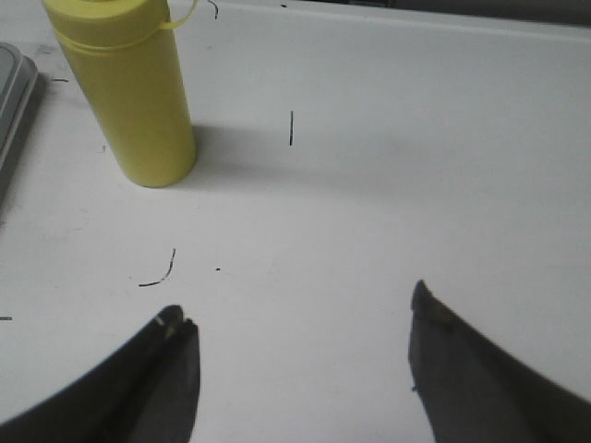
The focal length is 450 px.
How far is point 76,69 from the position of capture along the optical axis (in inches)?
10.15

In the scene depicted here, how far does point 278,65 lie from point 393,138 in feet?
0.430

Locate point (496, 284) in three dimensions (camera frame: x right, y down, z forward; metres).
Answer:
(0.154, 0.056, 0.347)

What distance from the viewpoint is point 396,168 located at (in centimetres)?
39.2

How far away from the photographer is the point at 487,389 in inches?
2.90

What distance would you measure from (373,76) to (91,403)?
0.416 m

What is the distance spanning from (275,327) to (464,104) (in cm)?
27.4

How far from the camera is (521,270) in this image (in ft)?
1.161

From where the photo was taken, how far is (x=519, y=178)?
0.396 m

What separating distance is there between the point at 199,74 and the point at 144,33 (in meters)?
0.186

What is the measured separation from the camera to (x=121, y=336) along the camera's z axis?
311 millimetres

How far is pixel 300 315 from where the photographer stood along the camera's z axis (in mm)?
326

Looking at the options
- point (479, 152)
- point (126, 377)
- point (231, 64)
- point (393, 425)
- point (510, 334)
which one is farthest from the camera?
point (231, 64)

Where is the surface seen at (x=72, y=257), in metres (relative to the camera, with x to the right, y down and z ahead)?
(-0.160, 0.034, 0.333)

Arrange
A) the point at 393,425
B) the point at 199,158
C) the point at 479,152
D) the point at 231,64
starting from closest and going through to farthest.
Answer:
the point at 393,425, the point at 199,158, the point at 479,152, the point at 231,64

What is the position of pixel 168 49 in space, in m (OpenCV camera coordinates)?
(-0.071, -0.093, 0.263)

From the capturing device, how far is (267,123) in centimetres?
40.4

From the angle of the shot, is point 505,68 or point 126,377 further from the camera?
point 505,68

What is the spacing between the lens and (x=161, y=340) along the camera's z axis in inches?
3.61

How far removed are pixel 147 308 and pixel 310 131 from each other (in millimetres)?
201

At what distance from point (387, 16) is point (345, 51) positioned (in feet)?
0.226

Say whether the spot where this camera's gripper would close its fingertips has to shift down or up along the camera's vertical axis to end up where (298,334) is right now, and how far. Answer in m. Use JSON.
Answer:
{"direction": "down", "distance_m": 0.055}

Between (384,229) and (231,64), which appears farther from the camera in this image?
(231,64)

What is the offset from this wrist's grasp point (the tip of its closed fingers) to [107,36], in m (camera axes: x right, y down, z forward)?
(-0.096, -0.120, 0.115)

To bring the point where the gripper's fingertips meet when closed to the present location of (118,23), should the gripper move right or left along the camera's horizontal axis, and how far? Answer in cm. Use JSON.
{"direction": "left", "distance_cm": 8.9}

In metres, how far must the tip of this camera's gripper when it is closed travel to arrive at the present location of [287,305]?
0.216

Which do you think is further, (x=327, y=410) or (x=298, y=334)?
(x=298, y=334)
